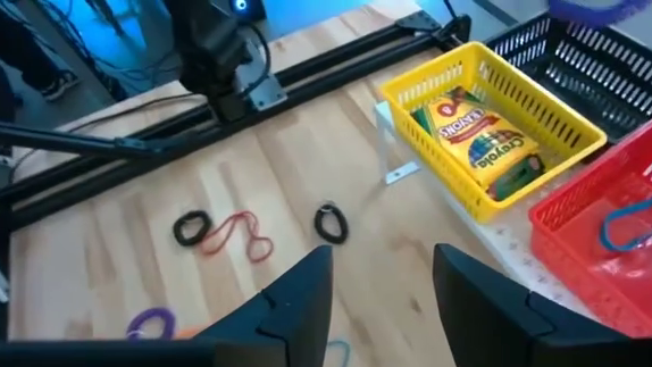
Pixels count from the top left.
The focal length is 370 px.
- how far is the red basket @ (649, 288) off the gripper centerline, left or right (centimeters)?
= 20.1 right
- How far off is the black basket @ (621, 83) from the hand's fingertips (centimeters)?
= 36.4
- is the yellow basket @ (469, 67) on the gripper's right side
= yes
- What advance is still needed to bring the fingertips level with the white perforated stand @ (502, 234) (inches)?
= 7.0
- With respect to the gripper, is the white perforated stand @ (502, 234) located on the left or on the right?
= right
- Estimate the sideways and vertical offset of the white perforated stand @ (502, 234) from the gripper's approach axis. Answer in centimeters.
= 10.8 right, 7.4 down
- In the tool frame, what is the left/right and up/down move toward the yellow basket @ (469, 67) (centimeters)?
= 9.9 right, 5.3 up
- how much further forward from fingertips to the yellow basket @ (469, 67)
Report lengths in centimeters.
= 28.5
